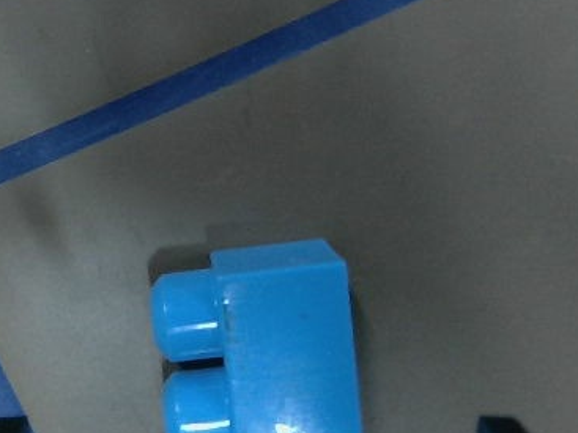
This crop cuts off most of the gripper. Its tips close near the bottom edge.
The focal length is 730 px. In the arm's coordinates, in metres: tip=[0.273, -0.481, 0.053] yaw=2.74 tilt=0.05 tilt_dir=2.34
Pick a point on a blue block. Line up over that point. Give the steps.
Blue block: at (271, 416)
Spot straight below the gripper: (245, 383)
Error right in the picture ≈ 0.006 m
Error up in the picture ≈ -0.009 m
Picture right, in the arm's axes = (cos(yaw), sin(yaw)) = (cos(2.74), sin(2.74)) = (-0.920, 0.391)
Picture up, in the arm's axes = (-sin(yaw), cos(yaw)) = (-0.391, -0.920)
Move = error right · picture right + error up · picture up = 0.006 · (-0.920, 0.391) + (-0.009) · (-0.391, -0.920) = (-0.002, 0.011) m
Goal = tip + move = (0.273, -0.481) + (-0.002, 0.011) = (0.271, -0.470) m
Distance to move = √((-0.002)² + 0.011²) = 0.011 m
Lined up before moving (within 0.02 m)? 0.011 < 0.02, so yes
